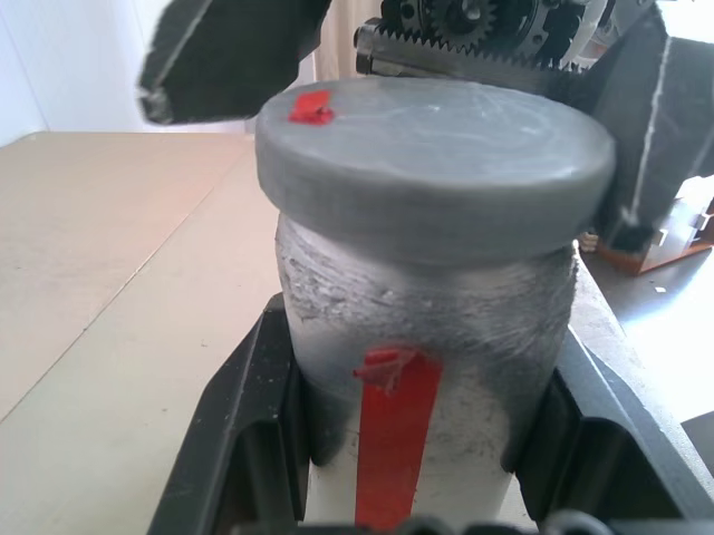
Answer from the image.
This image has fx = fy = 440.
> What's the distance to the jar seen at (430, 336) from the camera position in meters? No need to be exact. Just the number.
0.05
> From this vantage point, how far off is pixel (340, 247) in meters? No need to be exact. Just the number.
0.05
> How far do you reckon the jar seen at (430, 336) is from pixel (355, 436) in meters? No need to be exact. Just the number.
0.02
> what depth is pixel (565, 305) at
I need it in meters. No need to be exact. Just the number.
0.06
> distance pixel (156, 259) and pixel (340, 247)
I need it in meters. No need to be exact. Just the number.
0.39
> Work out which of pixel (378, 518) and pixel (156, 259) is closer to the camera.
pixel (378, 518)
